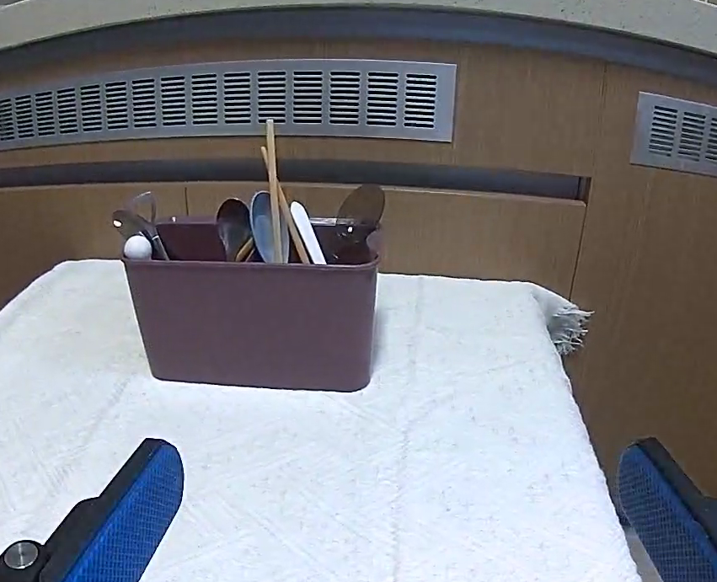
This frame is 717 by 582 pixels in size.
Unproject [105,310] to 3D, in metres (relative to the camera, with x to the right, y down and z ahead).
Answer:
(-0.259, 0.020, 0.487)

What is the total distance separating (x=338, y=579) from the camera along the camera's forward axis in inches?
9.53

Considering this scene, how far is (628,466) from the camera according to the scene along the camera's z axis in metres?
0.098

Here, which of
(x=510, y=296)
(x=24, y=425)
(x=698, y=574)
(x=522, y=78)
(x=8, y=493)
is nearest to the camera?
(x=698, y=574)

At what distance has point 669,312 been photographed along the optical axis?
1.819 ft

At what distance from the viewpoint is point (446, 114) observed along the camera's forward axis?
1.607 feet

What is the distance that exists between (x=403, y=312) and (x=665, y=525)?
0.415 metres

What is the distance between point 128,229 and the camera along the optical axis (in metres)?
0.366

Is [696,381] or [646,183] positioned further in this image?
[696,381]

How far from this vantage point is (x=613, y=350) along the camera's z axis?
23.07 inches

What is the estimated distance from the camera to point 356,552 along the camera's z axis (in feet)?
0.850

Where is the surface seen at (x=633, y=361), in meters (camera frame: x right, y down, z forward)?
(0.348, 0.091, 0.591)

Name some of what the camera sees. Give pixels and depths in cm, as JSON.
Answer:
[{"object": "chopsticks", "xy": [273, 183], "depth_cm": 38.8}]

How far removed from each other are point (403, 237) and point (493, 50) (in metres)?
0.219

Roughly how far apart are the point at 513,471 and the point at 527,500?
1.02 inches

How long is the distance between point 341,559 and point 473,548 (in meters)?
0.073

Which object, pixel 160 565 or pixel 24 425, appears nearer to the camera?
pixel 160 565

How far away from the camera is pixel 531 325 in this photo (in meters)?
0.466
